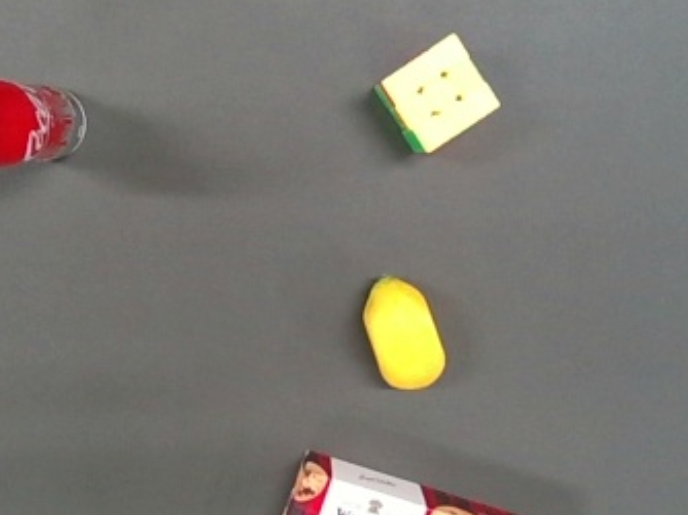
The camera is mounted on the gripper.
Where along the depth axis is pixel 596,462, counting from the camera?
(a) 305 millimetres
(b) 633 millimetres
(b)
Checking: how far is pixel 563,472 from my camera right now?
(a) 420 millimetres
(b) 632 millimetres
(b)
Say the depth of pixel 548,149.
(a) 313 millimetres
(b) 591 millimetres
(c) 1117 millimetres
(d) 165 millimetres
(b)
For this image, determine the depth of pixel 460,275.
(a) 986 millimetres
(b) 601 millimetres
(b)
800 millimetres — is pixel 596,293 closer than that to the camera?
(a) No
(b) Yes
(b)
